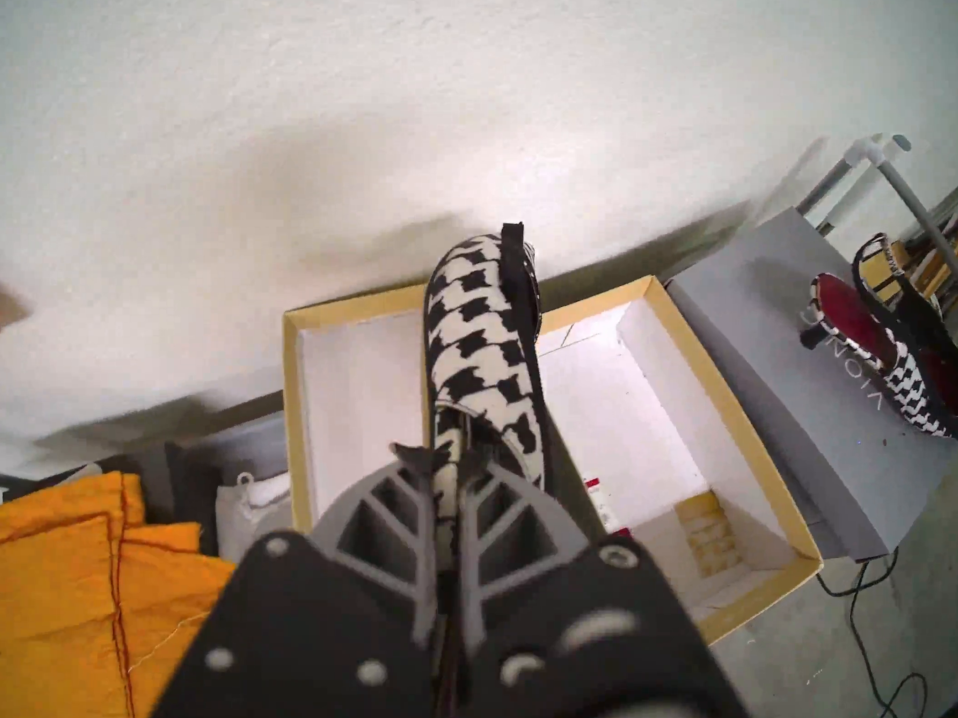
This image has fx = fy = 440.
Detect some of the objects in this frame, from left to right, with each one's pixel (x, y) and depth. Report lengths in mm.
- open cardboard shoe box: [636, 405]; 434 mm
- gray shoe box lid: [834, 435]; 298 mm

